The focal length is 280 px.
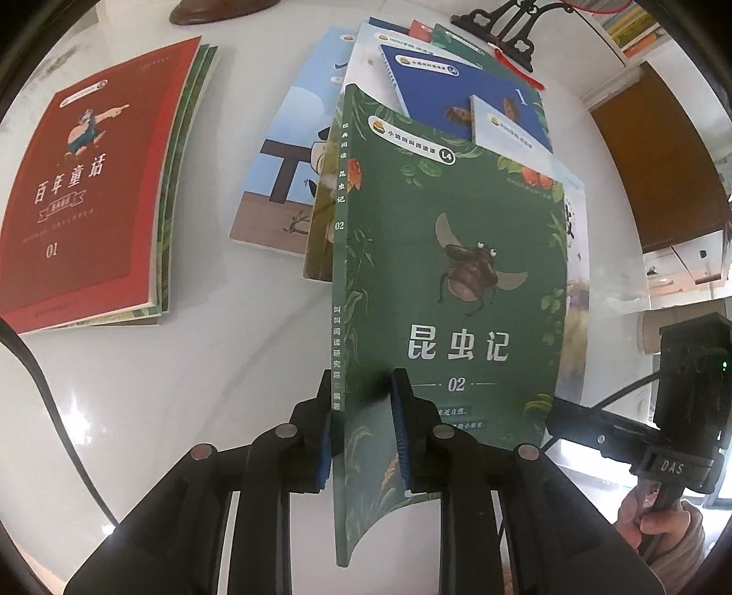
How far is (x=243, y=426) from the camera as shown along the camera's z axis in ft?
0.40

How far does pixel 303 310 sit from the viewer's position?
0.14 meters

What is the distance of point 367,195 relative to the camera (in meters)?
0.12

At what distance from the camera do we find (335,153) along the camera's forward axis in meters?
0.14

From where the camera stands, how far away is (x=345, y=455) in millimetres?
93

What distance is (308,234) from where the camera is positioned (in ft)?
0.44

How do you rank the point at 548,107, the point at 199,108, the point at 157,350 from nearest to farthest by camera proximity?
the point at 157,350, the point at 199,108, the point at 548,107

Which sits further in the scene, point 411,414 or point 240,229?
point 240,229

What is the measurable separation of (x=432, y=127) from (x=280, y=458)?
16.8cm

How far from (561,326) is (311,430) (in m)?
0.16

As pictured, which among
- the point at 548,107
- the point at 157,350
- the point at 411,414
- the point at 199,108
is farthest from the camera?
the point at 548,107

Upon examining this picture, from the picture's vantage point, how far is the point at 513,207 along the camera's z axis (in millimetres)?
142

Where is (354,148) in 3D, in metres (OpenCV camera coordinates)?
(-0.004, -0.067, 0.109)

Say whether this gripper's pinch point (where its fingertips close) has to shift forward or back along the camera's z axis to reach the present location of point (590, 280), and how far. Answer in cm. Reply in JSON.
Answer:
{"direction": "forward", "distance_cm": 9.2}

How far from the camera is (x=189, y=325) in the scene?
120 mm

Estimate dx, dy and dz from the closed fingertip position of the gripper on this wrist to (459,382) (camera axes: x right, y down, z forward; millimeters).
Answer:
(48, 4, 1)

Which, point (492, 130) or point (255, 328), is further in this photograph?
point (492, 130)

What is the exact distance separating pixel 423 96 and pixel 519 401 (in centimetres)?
19.4

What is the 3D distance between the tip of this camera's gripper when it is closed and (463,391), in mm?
52

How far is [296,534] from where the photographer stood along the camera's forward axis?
4.61 inches

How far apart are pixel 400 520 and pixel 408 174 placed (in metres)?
0.20

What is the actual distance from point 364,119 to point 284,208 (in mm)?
61

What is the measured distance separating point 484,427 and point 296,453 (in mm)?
109

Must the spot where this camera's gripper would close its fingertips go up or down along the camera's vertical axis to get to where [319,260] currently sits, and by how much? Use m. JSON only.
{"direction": "up", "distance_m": 0.056}

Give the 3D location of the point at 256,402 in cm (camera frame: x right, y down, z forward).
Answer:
(-5.2, 4.8, 12.5)

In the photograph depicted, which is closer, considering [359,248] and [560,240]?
[359,248]

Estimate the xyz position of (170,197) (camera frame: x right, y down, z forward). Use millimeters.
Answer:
(-103, -57, 116)
